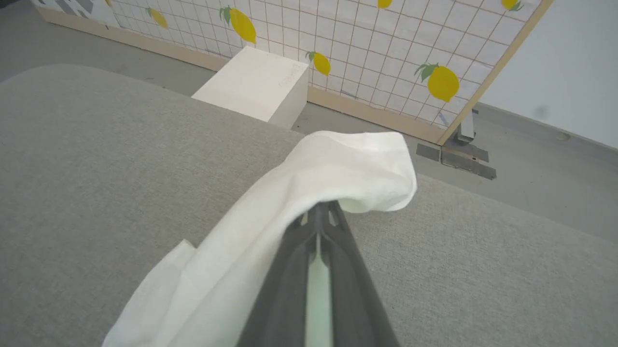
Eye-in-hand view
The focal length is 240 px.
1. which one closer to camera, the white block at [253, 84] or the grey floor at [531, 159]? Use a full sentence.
In this photo, of the white block at [253, 84] and the grey floor at [531, 159], the one closer to the camera is the white block.
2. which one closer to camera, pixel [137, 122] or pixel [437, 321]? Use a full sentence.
In this photo, of pixel [137, 122] and pixel [437, 321], the one closer to the camera is pixel [437, 321].
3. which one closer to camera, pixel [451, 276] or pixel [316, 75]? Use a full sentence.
In this photo, of pixel [451, 276] and pixel [316, 75], the one closer to the camera is pixel [451, 276].
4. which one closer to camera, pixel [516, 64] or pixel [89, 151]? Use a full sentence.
In this photo, of pixel [516, 64] and pixel [89, 151], the one closer to the camera is pixel [89, 151].
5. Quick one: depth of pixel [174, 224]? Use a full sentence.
Seen from the camera, pixel [174, 224] lies at a depth of 0.194 m.
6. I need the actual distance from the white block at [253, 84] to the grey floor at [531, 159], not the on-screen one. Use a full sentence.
The vector from the white block at [253, 84] to the grey floor at [531, 159] has a length of 0.940 m.
